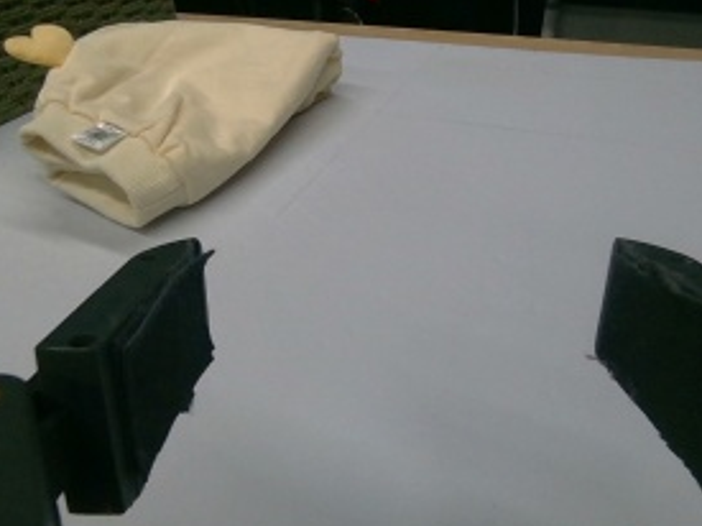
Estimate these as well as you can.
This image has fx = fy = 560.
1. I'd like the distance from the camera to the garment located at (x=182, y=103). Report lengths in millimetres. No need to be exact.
322 millimeters or so.
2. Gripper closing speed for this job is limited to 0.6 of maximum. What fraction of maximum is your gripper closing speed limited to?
0.6 of maximum
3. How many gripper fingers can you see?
Two gripper fingers are visible.
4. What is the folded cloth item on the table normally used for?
It looks like a piece of clothing, which is normally used for wearing.
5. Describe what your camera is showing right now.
A folded pale yellow garment with a small tag lies on a white surface, with two dark gripper fingers in the foreground.
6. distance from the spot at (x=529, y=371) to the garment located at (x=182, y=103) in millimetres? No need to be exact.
That's roughly 243 millimeters.
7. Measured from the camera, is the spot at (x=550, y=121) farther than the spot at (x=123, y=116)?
yes
